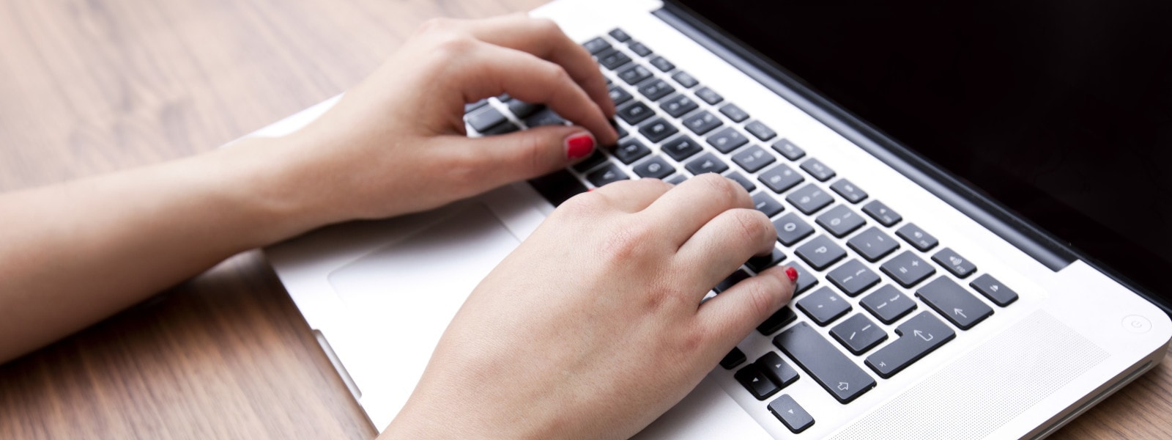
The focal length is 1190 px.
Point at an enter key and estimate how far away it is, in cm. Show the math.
Location: (911, 344)
Edges: (871, 369), (943, 323)
Apparent size = sqrt((943 - 871)^2 + (369 - 323)^2) = 85 px
Real size: about 3.2 cm
Depth = focal length * real size / apparent size = 1190 * 3.2 / 85 = 44.8 cm
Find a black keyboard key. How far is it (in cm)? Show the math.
Location: (824, 363)
Edges: (784, 331), (864, 392)
Apparent size = sqrt((864 - 784)^2 + (392 - 331)^2) = 101 px
Real size: about 3.7 cm
Depth = focal length * real size / apparent size = 1190 * 3.7 / 101 = 43.6 cm
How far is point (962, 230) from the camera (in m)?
0.50
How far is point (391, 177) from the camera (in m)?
0.53
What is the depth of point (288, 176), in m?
0.53
